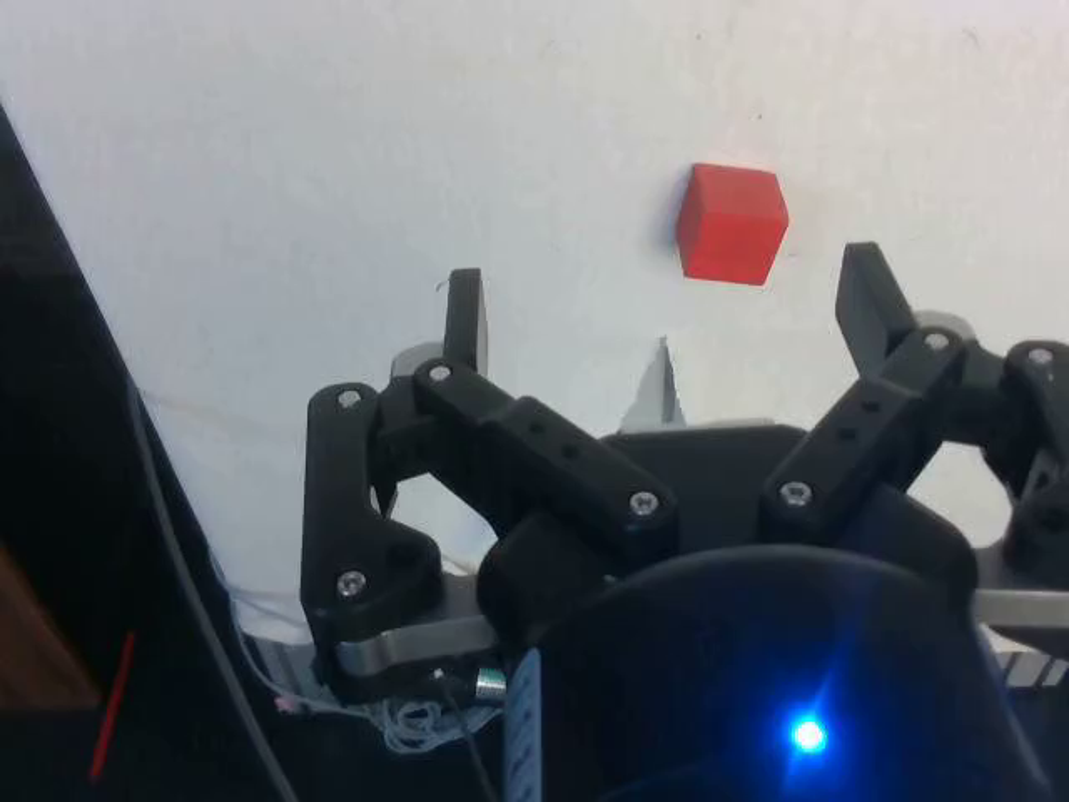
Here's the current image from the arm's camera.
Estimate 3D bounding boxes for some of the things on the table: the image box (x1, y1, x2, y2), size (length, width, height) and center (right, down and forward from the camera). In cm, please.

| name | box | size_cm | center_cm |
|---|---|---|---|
| red cube | [676, 164, 788, 286] | [5.2, 4.8, 5.2] | [11.3, -10.7, 60.0] |

